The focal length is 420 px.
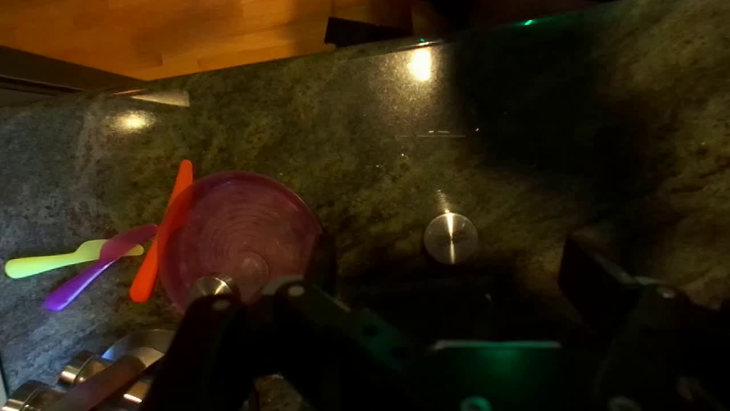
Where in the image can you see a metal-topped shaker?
(451, 238)

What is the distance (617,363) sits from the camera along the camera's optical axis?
0.263 feet

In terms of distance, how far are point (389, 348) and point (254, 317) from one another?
4.3cm

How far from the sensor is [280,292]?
114 mm

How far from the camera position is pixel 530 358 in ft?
0.30

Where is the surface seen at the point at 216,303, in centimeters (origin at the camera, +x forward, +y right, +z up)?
(10.7, -3.8, -2.4)

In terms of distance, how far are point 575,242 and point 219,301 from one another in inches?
4.80

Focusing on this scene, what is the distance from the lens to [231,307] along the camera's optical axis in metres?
0.11

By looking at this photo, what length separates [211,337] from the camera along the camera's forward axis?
0.10 m

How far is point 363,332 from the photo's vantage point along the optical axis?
0.09 m

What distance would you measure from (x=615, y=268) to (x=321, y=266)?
92mm

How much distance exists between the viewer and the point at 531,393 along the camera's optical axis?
8.3 centimetres

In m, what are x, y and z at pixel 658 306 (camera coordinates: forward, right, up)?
(0.109, 0.076, -0.026)

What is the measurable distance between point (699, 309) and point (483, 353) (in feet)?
0.22

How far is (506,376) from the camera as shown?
0.285ft
